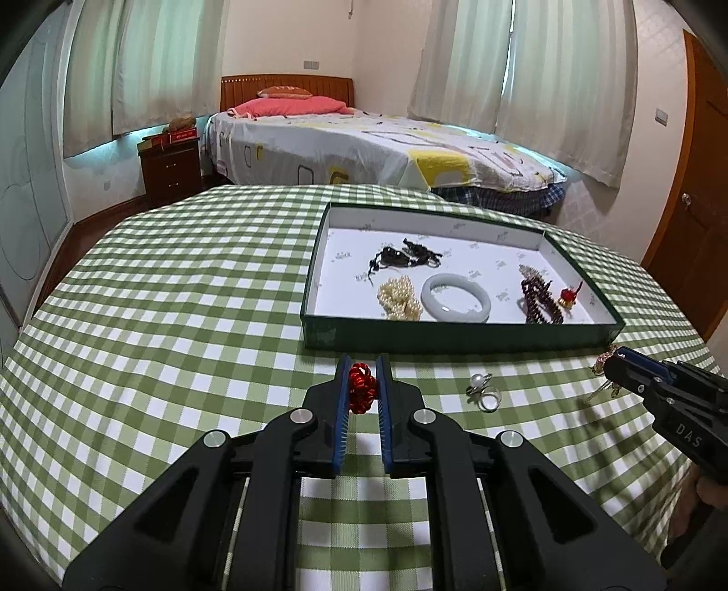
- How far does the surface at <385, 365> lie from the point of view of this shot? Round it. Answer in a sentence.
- The camera is separated from the surface at <385, 365> by 11 cm.
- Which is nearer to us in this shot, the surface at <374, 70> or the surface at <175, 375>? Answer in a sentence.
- Looking at the surface at <374, 70> and the surface at <175, 375>, the camera sits closer to the surface at <175, 375>.
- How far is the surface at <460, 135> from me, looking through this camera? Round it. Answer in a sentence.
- The estimated depth of the surface at <460, 135> from the camera is 136 cm.
